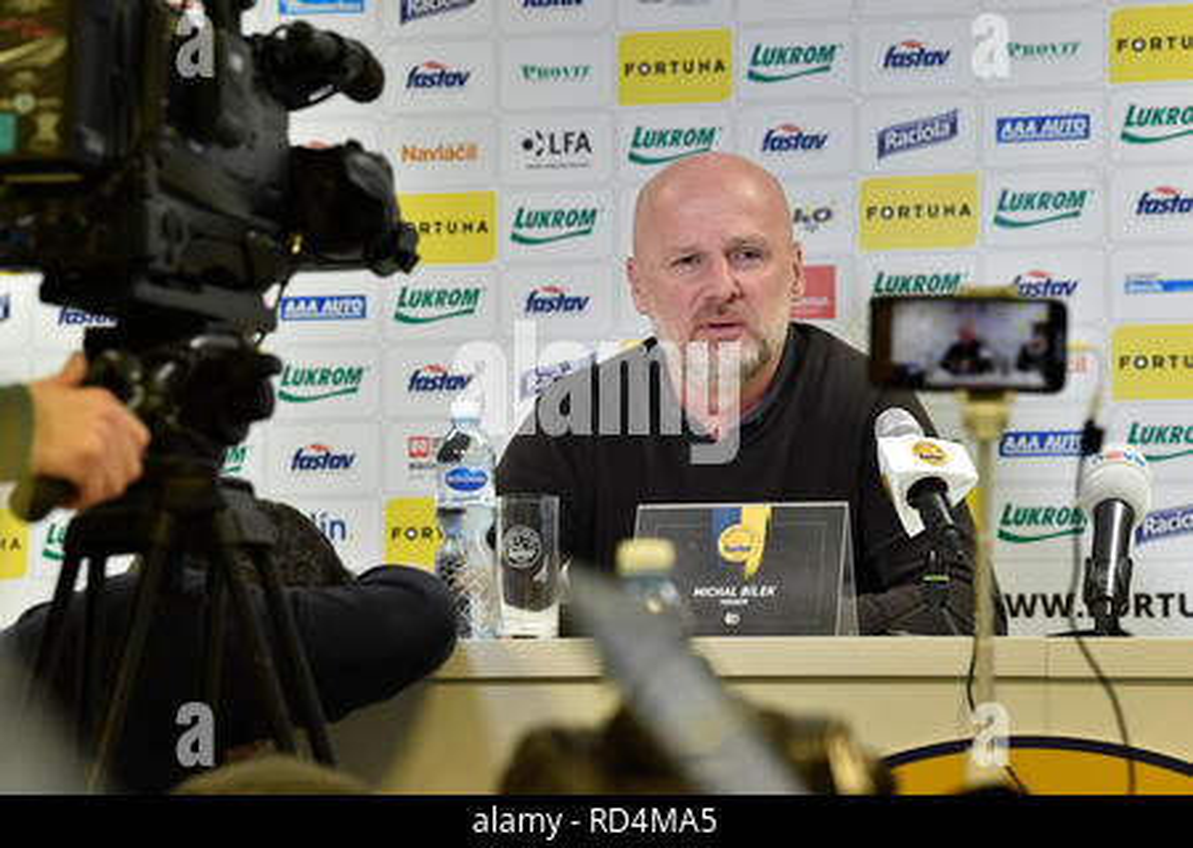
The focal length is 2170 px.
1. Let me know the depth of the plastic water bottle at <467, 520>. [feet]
7.7 feet.
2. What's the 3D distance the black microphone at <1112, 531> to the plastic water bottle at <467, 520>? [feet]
2.2 feet.
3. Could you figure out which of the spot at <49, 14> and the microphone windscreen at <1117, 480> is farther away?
The microphone windscreen at <1117, 480>.
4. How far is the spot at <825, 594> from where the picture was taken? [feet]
7.0 feet.
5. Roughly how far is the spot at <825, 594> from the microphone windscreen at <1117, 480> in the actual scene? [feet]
1.0 feet.
